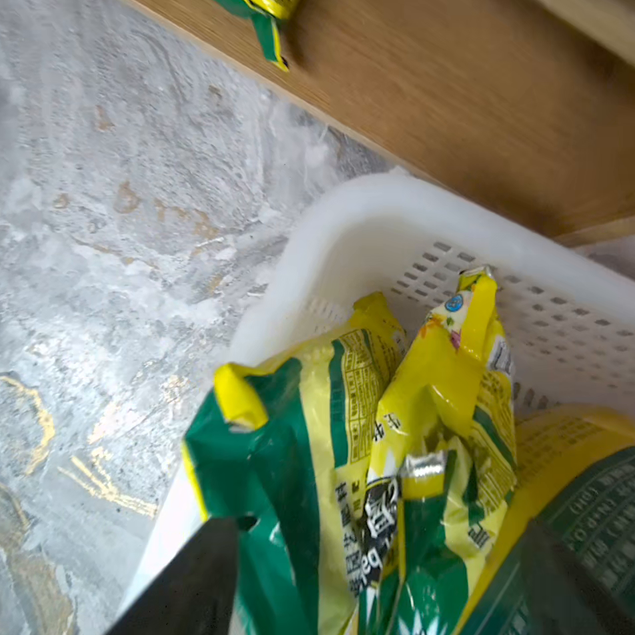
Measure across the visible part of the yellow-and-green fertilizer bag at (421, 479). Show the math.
Physical size ≈ 5.4 cm
Edge pixels: (368, 472), (512, 491)
Apparent size = √((512 − 368)² + (491 − 472)²) = 145 px
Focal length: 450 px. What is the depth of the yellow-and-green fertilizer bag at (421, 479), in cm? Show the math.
Distance from the camera = focal length × physical size ÷ apparent size = 450 × 5.4 ÷ 145 = 16.8 cm
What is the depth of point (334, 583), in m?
0.155
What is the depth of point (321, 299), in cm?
17.3
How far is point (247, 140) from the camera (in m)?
0.262
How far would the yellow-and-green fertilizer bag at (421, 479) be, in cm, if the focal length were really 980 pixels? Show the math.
Distance from the camera = focal length × physical size ÷ apparent size = 980 × 5.4 ÷ 145 = 36.5 cm
